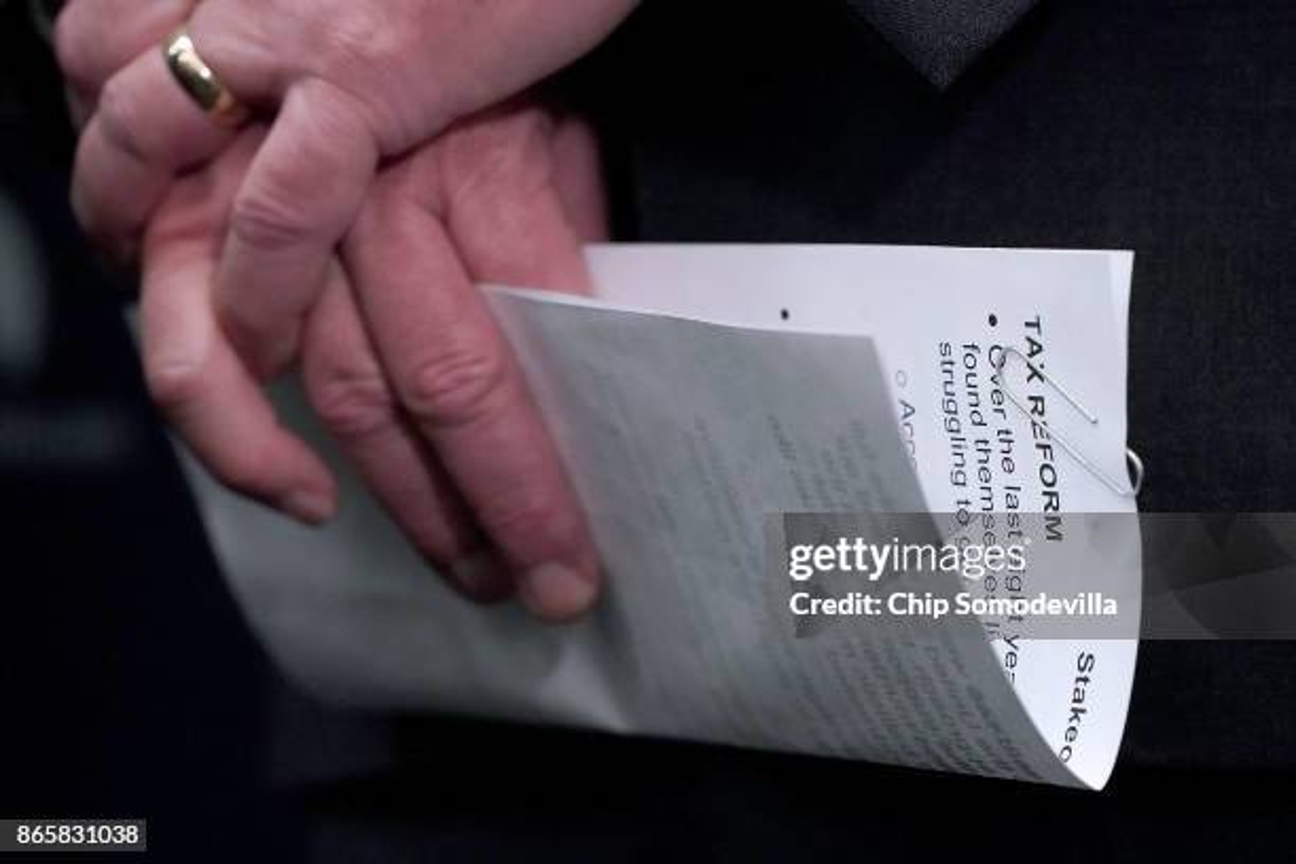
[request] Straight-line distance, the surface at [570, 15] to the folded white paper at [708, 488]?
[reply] 4.4 in
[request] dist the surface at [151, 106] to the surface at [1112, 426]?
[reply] 9.7 in
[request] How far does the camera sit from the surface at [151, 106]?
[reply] 22.8 in
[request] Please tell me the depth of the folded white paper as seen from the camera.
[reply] 20.6 in
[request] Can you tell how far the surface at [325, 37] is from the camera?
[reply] 21.8 in
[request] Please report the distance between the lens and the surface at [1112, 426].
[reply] 18.9 in
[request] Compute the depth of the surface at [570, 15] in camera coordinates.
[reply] 21.4 in
